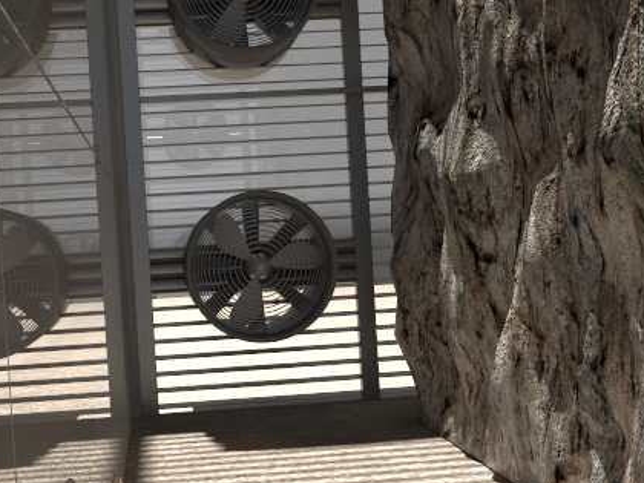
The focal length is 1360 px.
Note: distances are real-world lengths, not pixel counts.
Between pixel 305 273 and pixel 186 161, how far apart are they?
201 centimetres

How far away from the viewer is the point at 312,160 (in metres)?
15.8

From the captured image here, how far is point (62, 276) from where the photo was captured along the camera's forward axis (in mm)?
5277

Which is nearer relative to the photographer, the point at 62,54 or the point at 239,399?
the point at 62,54

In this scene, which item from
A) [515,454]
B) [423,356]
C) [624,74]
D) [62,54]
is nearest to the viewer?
[62,54]

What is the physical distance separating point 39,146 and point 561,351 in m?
4.94

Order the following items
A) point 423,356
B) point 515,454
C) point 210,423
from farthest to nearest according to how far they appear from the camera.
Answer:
point 210,423 → point 423,356 → point 515,454

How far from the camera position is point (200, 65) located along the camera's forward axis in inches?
617

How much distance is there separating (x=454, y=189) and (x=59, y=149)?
5208 millimetres

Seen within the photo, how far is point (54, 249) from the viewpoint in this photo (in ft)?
16.3

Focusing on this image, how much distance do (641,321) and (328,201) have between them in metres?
8.77

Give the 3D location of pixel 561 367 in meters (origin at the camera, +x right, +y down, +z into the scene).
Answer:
(1.55, 0.81, 8.77)

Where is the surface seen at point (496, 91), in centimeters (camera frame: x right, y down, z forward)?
(125, -108, 981)

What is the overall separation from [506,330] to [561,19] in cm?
239

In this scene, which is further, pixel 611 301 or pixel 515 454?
pixel 515 454

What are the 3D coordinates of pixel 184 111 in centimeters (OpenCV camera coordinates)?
(-156, -148, 1548)

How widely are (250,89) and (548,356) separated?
762 cm

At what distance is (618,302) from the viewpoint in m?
7.65

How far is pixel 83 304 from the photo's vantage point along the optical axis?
661 centimetres

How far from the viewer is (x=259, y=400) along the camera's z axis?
1554 cm

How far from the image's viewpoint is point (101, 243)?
30.3ft

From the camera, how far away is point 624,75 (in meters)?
6.71

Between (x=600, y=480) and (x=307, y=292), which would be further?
(x=307, y=292)
